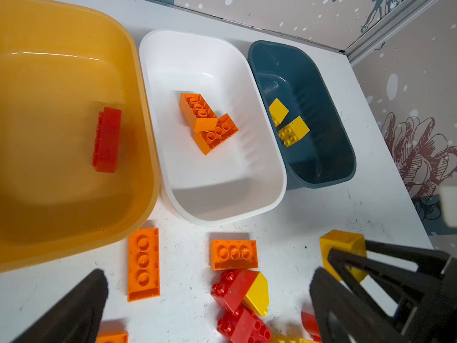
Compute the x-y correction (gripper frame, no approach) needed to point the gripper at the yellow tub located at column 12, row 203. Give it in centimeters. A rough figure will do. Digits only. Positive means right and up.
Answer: (-19, -4)
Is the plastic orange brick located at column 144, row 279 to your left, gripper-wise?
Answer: Yes.
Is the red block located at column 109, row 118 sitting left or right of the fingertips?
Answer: left
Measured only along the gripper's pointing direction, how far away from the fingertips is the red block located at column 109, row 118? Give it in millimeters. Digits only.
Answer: 174
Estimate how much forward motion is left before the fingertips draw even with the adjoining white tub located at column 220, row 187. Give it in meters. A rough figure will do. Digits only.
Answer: 0.19
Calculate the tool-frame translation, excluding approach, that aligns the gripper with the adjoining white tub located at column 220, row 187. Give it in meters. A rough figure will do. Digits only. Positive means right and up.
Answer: (+0.02, -0.09)
